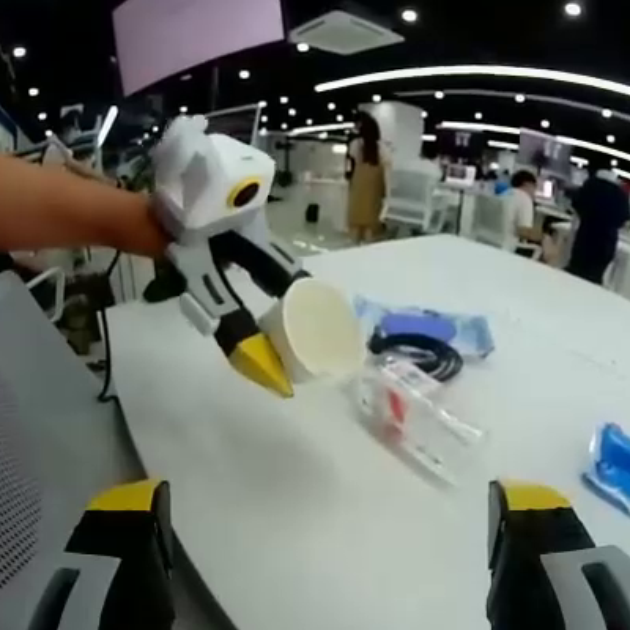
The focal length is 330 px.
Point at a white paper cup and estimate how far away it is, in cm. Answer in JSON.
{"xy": [312, 326], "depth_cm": 21.7}
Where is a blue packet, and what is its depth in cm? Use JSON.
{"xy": [466, 331], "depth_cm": 44.8}
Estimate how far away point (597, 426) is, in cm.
28.9
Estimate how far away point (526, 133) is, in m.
2.278
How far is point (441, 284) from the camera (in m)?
0.676
